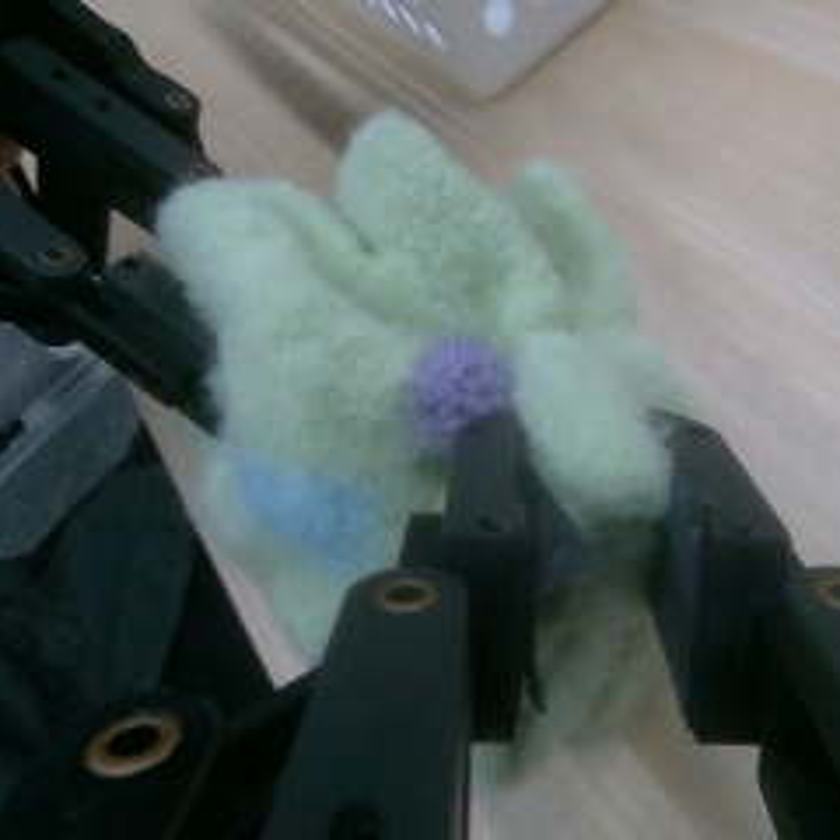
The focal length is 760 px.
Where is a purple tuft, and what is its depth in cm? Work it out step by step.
Pixel: (463, 376)
Edge pixels: (416, 421), (498, 354)
Apparent size = √((498 - 416)² + (421 - 354)²) = 106 px
True size ≈ 1.3 cm
Distance = focal length × true size / apparent size = 760 × 1.3 / 106 = 9.3 cm
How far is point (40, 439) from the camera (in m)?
1.363
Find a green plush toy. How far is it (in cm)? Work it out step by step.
Pixel: (414, 306)
Edge pixels: (214, 531), (662, 368)
Apparent size = √((662 - 214)² + (531 - 368)²) = 477 px
True size ≈ 7.0 cm
Distance = focal length × true size / apparent size = 760 × 7.0 / 477 = 11.2 cm
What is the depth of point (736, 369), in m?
0.156
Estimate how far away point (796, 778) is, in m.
0.066
